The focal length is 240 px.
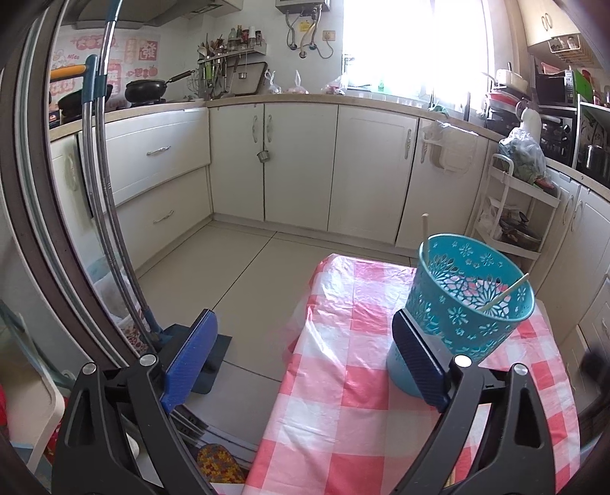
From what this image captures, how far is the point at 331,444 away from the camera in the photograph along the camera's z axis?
0.168 m

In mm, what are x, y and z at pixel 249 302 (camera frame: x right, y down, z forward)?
(-213, 222, 902)

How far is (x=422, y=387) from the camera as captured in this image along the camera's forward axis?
0.227ft

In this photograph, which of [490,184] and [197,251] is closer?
[490,184]

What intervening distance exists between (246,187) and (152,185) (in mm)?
532

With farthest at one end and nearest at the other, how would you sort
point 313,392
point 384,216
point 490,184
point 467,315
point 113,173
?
1. point 384,216
2. point 490,184
3. point 113,173
4. point 313,392
5. point 467,315

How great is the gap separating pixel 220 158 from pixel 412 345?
134.4 cm

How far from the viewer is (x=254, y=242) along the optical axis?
126.9 centimetres

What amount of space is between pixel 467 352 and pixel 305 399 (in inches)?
6.61

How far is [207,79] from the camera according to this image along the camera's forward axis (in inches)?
50.54

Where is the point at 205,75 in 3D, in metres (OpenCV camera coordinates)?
(-0.719, -1.263, 1.265)

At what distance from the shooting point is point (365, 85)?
126.3 cm

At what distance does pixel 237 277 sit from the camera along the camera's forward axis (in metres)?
1.023

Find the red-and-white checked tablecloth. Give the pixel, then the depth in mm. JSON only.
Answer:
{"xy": [343, 400], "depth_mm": 213}

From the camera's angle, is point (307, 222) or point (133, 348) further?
point (307, 222)

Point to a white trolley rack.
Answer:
(511, 213)

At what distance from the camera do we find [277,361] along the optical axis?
2.261 ft

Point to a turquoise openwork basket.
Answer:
(469, 305)

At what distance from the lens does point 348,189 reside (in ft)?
3.629

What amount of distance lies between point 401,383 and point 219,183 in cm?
134.8
